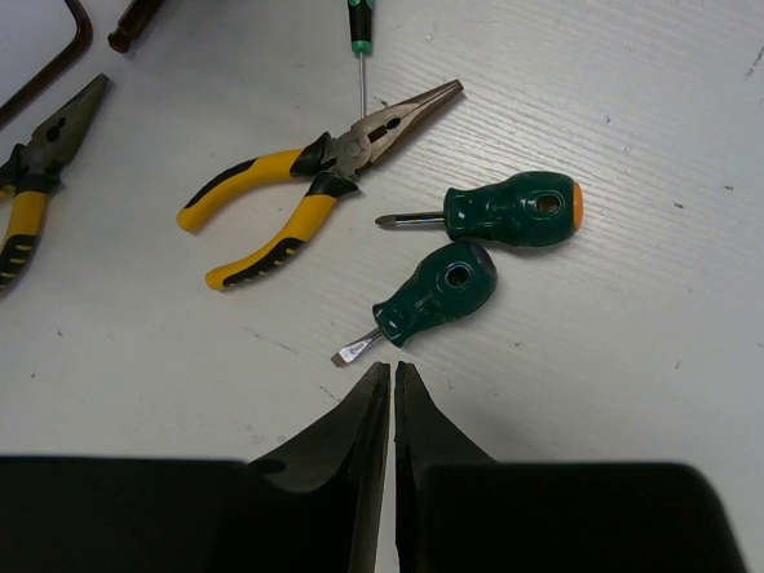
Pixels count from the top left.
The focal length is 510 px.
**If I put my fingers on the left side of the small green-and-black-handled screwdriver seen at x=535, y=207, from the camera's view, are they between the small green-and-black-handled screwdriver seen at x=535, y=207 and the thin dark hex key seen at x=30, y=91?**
yes

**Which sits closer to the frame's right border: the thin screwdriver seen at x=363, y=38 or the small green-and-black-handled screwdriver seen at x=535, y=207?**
the small green-and-black-handled screwdriver

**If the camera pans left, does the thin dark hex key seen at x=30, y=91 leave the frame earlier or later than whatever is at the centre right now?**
later

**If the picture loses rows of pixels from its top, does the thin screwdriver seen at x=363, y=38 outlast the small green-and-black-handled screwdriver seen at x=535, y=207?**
no

